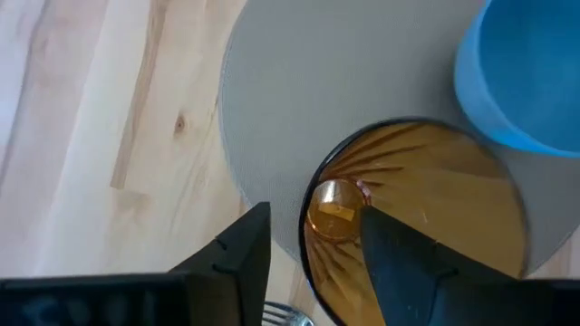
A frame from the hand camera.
> The surface at column 543, row 200 — depth? Tell me briefly.
The estimated depth of the surface at column 543, row 200 from the camera is 10.9 inches.
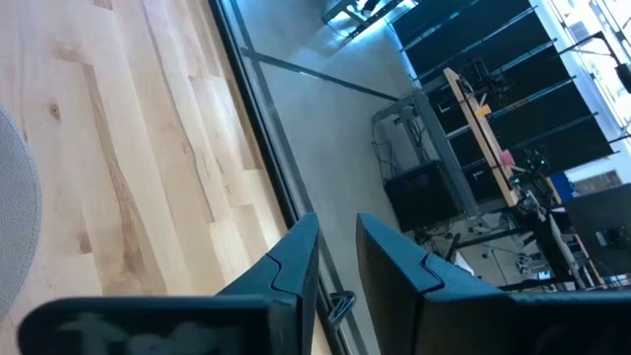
> The surface at column 352, row 78 — depth? Tell me briefly.
The estimated depth of the surface at column 352, row 78 from the camera is 129.7 inches.
